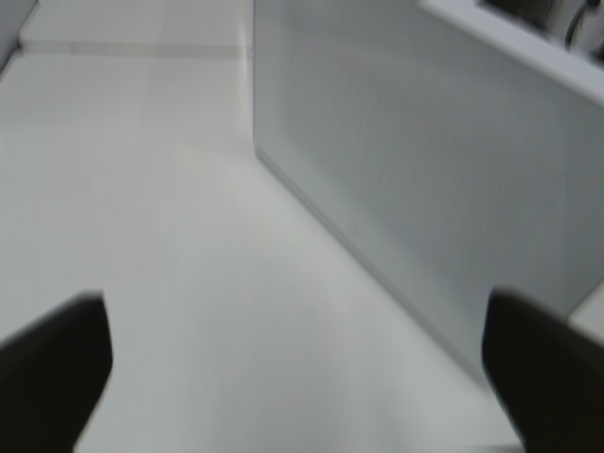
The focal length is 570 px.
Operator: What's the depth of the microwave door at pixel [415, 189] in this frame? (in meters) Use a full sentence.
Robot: Relative to the camera, the microwave door at pixel [415, 189] sits at a depth of 0.274 meters.
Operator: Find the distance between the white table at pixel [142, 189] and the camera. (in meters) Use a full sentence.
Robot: The white table at pixel [142, 189] appears at a camera distance of 0.394 meters.
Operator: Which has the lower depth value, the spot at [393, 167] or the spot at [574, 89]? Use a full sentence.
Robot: In the comparison between the spot at [393, 167] and the spot at [574, 89], the closer to the camera is the spot at [574, 89].
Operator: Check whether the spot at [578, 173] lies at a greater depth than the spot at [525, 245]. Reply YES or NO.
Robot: NO
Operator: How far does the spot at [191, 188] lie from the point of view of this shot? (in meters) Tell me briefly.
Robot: The depth at the spot at [191, 188] is 0.398 meters.
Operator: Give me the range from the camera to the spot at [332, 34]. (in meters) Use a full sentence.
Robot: As far as I can tell, the spot at [332, 34] is 0.280 meters from the camera.
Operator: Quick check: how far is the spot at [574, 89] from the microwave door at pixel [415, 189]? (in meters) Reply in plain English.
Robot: Straight-line distance, the spot at [574, 89] to the microwave door at pixel [415, 189]: 0.101 meters.
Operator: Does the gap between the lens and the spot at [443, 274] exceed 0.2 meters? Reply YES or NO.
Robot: YES
